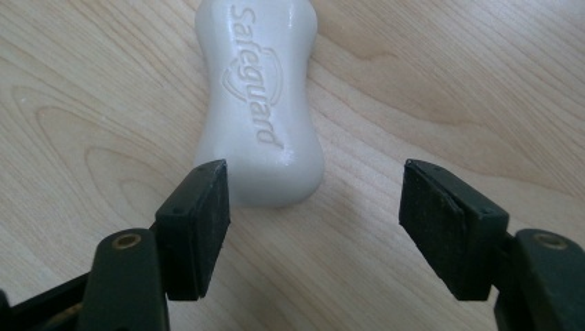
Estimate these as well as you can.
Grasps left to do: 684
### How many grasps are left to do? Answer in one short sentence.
There are 684 grasps left to do.

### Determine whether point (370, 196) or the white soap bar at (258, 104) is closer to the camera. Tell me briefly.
The white soap bar at (258, 104).

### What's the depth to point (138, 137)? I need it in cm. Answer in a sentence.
I'd say 13.7 cm.

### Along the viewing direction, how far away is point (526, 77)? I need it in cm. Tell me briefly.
15.0 cm from the camera.

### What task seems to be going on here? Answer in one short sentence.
The gripper seems to be reaching to pick up the bar of soap.

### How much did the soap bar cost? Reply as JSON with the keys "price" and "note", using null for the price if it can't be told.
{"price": null, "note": "The photo doesn't show what the soap bar cost, so I can't tell."}

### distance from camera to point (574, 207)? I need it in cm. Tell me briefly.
Roughly 14.3 cm.

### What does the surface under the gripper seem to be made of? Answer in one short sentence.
It seems to be made of wood, or something with a wood-grain finish.

